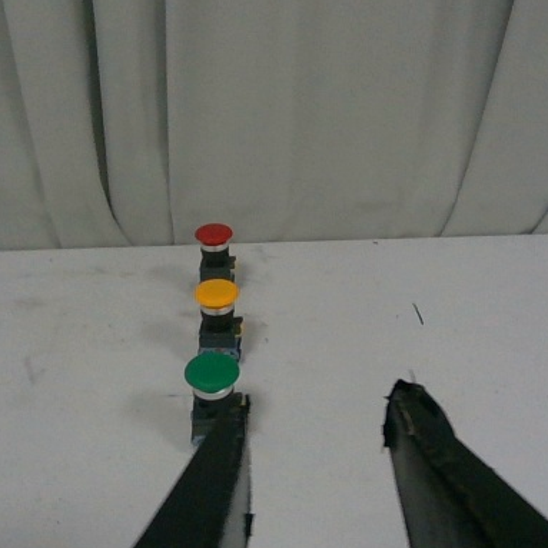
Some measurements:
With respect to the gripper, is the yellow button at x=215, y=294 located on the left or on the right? Left
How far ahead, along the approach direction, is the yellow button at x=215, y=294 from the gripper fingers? 33.7 cm
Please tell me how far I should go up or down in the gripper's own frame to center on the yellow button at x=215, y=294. 18.7 cm down
